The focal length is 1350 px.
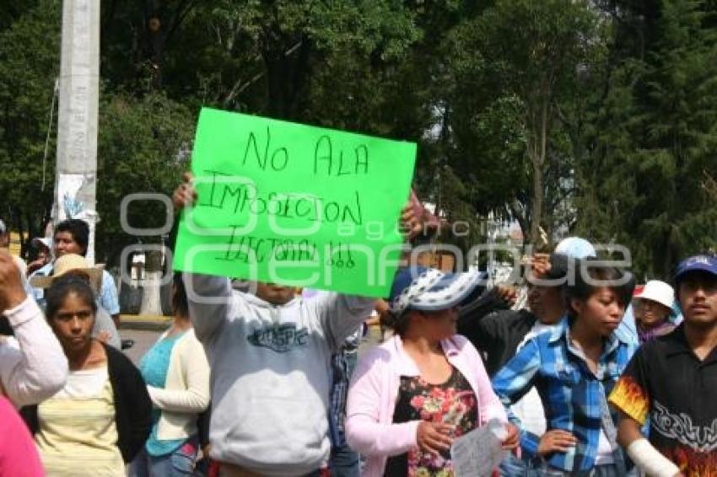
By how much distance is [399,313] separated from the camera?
4781 millimetres

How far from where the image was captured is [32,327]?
11.4ft

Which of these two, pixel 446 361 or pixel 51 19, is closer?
pixel 446 361

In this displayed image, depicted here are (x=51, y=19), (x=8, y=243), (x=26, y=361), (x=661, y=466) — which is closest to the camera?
(x=26, y=361)

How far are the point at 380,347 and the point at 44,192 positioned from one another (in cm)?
2328

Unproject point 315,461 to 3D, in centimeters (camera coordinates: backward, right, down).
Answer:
(-461, -15, 76)

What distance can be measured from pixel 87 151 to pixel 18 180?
14748 mm

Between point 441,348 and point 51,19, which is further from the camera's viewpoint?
point 51,19

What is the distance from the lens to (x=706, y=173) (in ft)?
113

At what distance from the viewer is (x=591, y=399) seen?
488 centimetres

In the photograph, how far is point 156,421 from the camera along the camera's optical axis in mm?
6156

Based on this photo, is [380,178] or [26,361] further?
[380,178]

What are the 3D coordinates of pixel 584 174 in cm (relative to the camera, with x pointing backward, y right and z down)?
(-3834, 641, -181)

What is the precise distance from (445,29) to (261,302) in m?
33.0

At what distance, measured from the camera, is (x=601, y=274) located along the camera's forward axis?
487cm

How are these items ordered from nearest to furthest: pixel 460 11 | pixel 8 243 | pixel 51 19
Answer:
pixel 8 243
pixel 51 19
pixel 460 11

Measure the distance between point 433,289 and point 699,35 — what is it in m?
31.3

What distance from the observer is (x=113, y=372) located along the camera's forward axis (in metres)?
5.14

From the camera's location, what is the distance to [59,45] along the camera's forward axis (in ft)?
88.5

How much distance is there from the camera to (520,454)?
5195mm

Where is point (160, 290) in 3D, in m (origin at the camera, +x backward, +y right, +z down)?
(-34.41, -5.04, 1.32)

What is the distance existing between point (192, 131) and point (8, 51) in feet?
13.3

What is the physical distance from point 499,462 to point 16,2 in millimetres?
29455
